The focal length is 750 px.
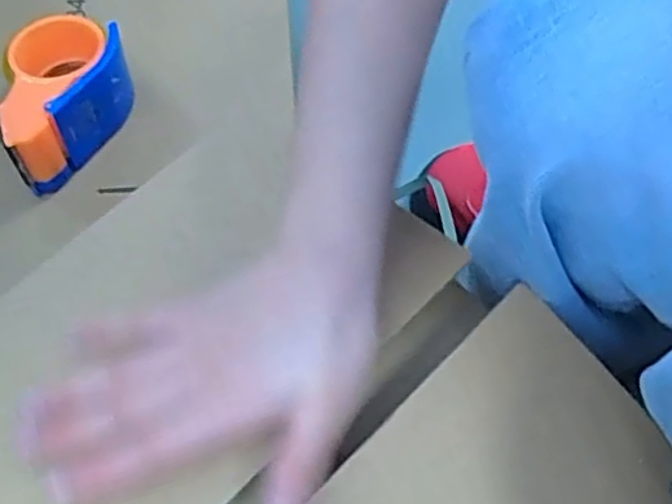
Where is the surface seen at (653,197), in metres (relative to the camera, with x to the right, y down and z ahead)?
(0.105, -0.018, 0.260)

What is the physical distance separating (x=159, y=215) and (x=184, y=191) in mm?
20

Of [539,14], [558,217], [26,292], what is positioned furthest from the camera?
[26,292]

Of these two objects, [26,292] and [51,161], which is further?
[51,161]

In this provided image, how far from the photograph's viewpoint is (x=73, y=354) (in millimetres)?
346

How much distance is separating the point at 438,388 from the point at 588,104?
0.485 feet

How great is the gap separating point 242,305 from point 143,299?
5.7cm

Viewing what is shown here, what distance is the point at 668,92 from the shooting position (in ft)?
0.780

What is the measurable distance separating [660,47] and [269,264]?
182 millimetres

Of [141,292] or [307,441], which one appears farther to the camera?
[141,292]

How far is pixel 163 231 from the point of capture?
1.263 ft

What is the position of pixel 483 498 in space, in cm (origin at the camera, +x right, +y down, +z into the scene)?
(6.6, 11.2, 34.1)

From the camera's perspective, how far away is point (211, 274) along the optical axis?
35.7 cm

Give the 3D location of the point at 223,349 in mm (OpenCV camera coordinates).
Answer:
(-51, 44, 329)

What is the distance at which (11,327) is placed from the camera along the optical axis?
367 mm

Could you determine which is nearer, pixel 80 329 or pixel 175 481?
pixel 175 481

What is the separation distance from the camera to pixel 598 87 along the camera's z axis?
24.5 centimetres

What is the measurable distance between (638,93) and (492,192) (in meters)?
0.078

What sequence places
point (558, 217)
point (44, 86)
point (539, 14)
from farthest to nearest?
point (44, 86), point (558, 217), point (539, 14)

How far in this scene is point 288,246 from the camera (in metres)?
0.346

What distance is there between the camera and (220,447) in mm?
315

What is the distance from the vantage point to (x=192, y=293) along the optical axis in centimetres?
35.4

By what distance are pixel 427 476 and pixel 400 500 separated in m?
0.017
